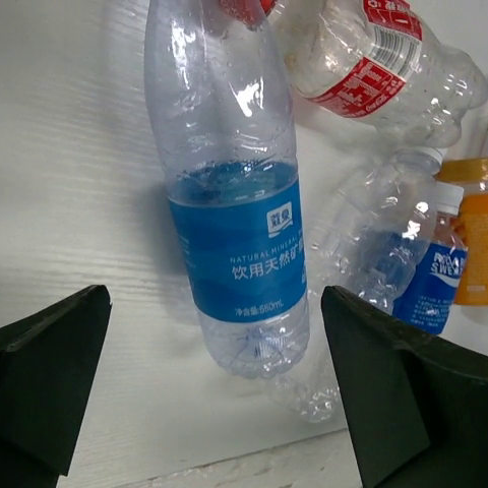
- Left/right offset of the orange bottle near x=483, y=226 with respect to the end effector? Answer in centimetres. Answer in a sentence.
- The side offset from the fingertips to the orange bottle near x=483, y=226 works out to 20.2 centimeters to the right.
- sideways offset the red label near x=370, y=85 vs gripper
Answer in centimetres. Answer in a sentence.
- Lining my fingers up with the red label near x=370, y=85 takes a sideways move of 7.5 centimeters to the right.
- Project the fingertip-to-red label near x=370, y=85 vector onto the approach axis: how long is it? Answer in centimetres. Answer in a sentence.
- Along the gripper's pointing direction, the red label near x=370, y=85 lies ahead of the fingertips by 10.1 centimeters.
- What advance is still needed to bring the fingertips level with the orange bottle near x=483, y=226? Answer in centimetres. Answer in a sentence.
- The along-axis distance from the fingertips to the orange bottle near x=483, y=226 works out to 12.3 centimeters.
